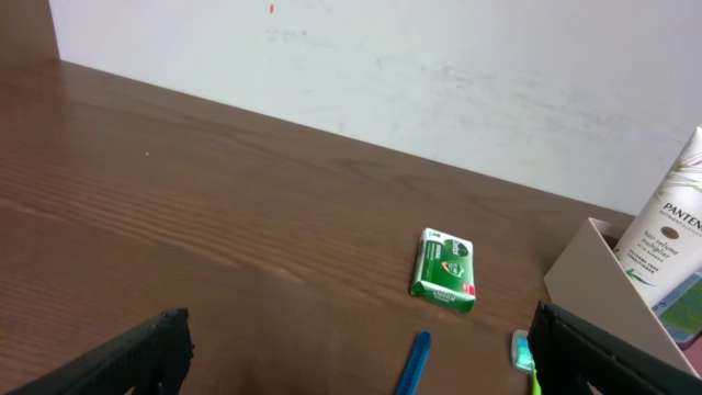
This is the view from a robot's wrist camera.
> remaining end effector advance to the tube? (in inches) Leave out the unit.
6.9
> In this picture, the soap bar at (442, 283) is left of the gripper or right?
right
> How much space is there between your fingertips and the box at (590, 289)? (in inches) Leave out the unit.
12.7
> How far do I need to slide sideways to line up with the tube? (in inches) Leave out the unit. Count right as positive.
+10.1
> Depth of the soap bar at (442, 283) from the viewer? (in inches) Leave out the unit.
12.9
